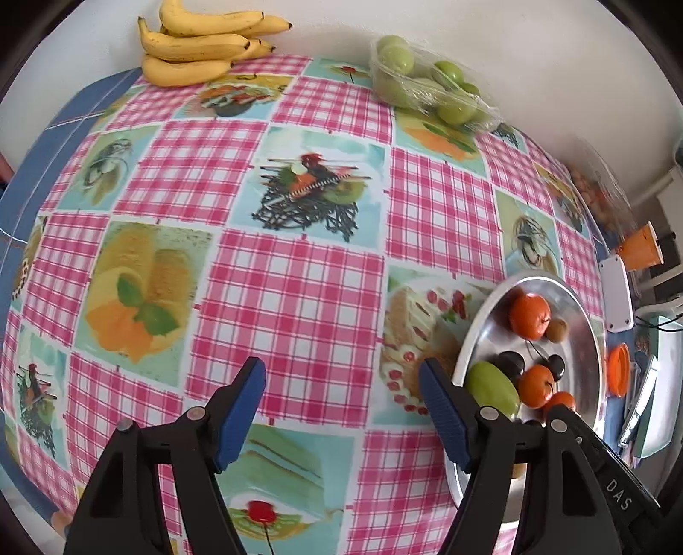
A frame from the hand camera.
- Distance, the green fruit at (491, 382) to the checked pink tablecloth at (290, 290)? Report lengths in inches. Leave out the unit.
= 6.0
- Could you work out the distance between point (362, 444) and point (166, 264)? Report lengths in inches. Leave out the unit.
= 7.5
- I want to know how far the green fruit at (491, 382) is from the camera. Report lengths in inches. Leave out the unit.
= 6.0
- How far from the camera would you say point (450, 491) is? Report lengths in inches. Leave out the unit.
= 4.9
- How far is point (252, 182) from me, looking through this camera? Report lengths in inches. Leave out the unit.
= 7.6
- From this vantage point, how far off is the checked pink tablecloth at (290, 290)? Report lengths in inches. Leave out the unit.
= 6.9
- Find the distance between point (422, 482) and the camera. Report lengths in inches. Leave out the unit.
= 6.0
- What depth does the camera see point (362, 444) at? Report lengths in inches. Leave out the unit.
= 6.1
